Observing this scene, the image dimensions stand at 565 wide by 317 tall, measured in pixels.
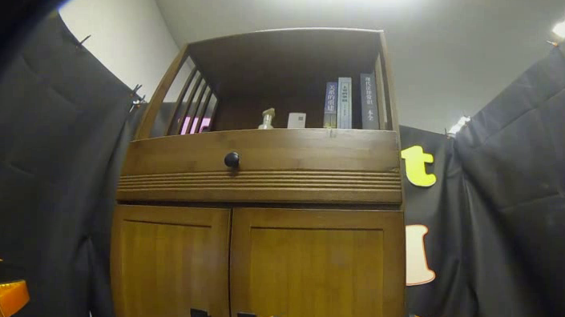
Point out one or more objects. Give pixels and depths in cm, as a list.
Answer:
- brown wooden shoe cabinet (256,294): 33.0 cm

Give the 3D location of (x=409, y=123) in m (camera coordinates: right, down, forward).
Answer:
(0.742, -0.269, 1.412)

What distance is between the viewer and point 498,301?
55.2 centimetres

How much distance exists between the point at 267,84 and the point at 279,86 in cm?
3.9

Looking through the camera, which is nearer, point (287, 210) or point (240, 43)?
point (287, 210)

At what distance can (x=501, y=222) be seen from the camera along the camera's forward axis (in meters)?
0.691

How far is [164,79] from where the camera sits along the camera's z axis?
627 mm

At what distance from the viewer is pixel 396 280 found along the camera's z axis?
1.001 ft

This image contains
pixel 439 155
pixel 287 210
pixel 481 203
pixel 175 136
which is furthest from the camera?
pixel 439 155

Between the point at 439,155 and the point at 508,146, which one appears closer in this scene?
the point at 508,146

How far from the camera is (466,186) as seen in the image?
1015 mm

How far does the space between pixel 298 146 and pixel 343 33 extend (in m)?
0.432

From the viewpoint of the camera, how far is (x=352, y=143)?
0.418m

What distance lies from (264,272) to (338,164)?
8.72 inches

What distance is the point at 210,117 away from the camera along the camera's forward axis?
31.03 inches

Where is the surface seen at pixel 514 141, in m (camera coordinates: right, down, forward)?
(0.860, -0.138, 0.692)

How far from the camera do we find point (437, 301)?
31.47 inches

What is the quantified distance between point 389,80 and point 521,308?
963mm
